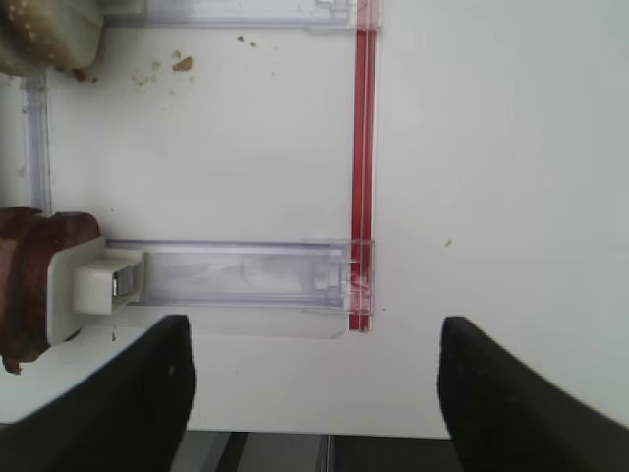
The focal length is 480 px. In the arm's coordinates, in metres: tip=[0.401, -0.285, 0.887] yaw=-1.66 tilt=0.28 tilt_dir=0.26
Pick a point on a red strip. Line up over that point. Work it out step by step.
Red strip: at (364, 167)
Going straight down, the gripper lands at: (338, 256)
Offset right in the image ~ 0.012 m
Offset up in the image ~ 0.046 m
Image right, in the arm's axes = (cos(yaw), sin(yaw)) = (cos(-1.66), sin(-1.66)) = (-0.089, -0.996)
Image up, in the arm's axes = (-sin(yaw), cos(yaw)) = (0.996, -0.089)
Move = offset right * image right + offset up * image up = 0.012 * (-0.089, -0.996) + 0.046 * (0.996, -0.089) = (0.045, -0.016) m
Goal = tip + move = (0.401, -0.285) + (0.045, -0.016) = (0.446, -0.301) m
Length of the move = sqrt(0.045**2 + (-0.016)**2) = 0.048 m
Already lined up (within 0.02 m)? 0.048 >= 0.02, so no
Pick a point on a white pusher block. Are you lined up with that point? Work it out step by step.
White pusher block: at (93, 289)
Going straight down, the gripper lands at: (338, 256)
Offset right in the image ~ -0.103 m
Offset up in the image ~ -0.007 m
Image right, in the arm's axes = (cos(yaw), sin(yaw)) = (cos(-1.66), sin(-1.66)) = (-0.089, -0.996)
Image up, in the arm's axes = (-sin(yaw), cos(yaw)) = (0.996, -0.089)
Move = offset right * image right + offset up * image up = -0.103 * (-0.089, -0.996) + (-0.007) * (0.996, -0.089) = (0.002, 0.103) m
Goal = tip + move = (0.401, -0.285) + (0.002, 0.103) = (0.403, -0.182) m
Length of the move = sqrt(0.002**2 + 0.103**2) = 0.103 m
Lined up (within 0.02 m)? 0.103 >= 0.02, so no
